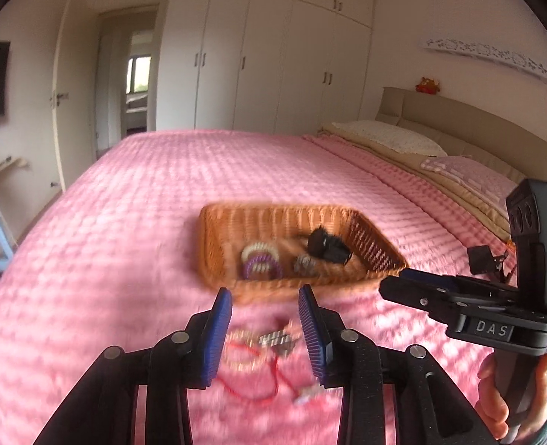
Operator: Is the camera closer to the spot at pixel (212, 155) than to the spot at pixel (369, 277)? Answer yes or no.
Robot: No
Operator: closer one? the spot at pixel (356, 207) / the spot at pixel (446, 146)
Robot: The spot at pixel (356, 207)
Operator: Which one is farther, camera-wise: the spot at pixel (158, 311) or the spot at pixel (349, 97)?
Robot: The spot at pixel (349, 97)
Operator: What's the depth of the spot at pixel (96, 111) in this frame? In inches, please.
Robot: 98.8 in
